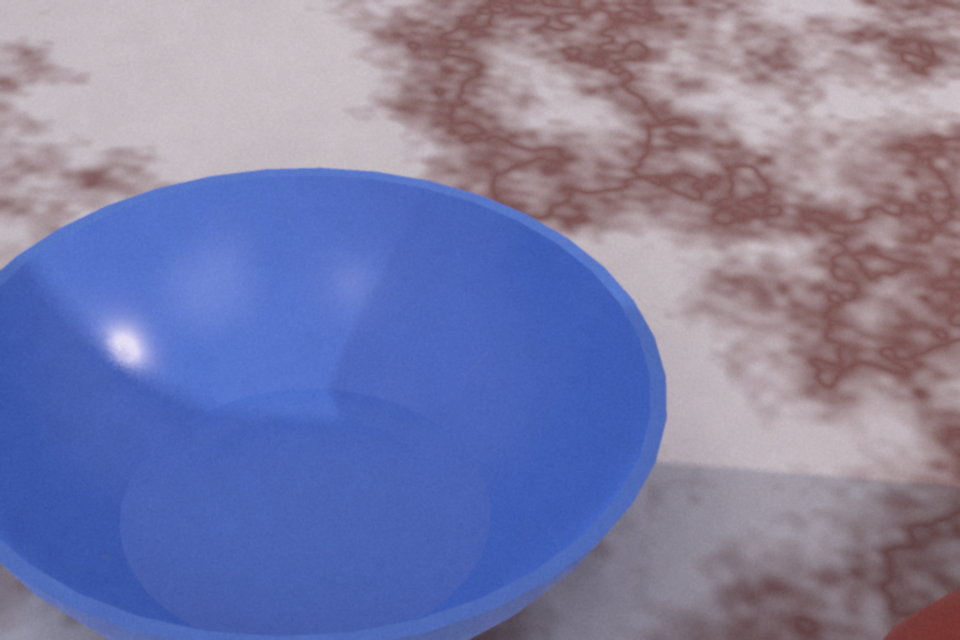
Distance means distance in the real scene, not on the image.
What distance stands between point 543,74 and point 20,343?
194 mm

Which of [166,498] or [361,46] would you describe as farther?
[361,46]

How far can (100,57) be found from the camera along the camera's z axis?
0.493 meters

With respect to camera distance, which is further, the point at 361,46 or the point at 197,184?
the point at 361,46

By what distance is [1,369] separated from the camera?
343mm

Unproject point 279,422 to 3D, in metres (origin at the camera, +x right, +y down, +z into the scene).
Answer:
(-0.042, 0.021, 0.372)

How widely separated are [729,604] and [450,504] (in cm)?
5.8

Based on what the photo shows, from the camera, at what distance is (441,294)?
0.379 metres

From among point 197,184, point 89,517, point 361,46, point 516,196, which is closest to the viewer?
point 89,517

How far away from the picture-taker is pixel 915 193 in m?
0.455

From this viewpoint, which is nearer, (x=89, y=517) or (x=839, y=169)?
(x=89, y=517)

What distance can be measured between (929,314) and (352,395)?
0.137m

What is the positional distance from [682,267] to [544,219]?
0.037m

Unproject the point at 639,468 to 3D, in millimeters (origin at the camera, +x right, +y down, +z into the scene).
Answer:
(28, 26, 312)

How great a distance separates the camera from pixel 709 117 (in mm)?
480

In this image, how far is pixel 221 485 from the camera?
1.170ft

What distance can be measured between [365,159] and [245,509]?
13.3cm

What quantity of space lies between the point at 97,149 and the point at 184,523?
0.468ft

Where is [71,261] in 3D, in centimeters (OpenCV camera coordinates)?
(-8.2, -1.2, 36.1)

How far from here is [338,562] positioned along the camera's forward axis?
0.341 meters

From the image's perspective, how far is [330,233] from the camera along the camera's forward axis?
0.383m

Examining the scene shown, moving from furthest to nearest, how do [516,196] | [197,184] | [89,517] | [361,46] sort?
[361,46], [516,196], [197,184], [89,517]

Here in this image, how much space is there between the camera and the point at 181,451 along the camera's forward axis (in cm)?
36.4
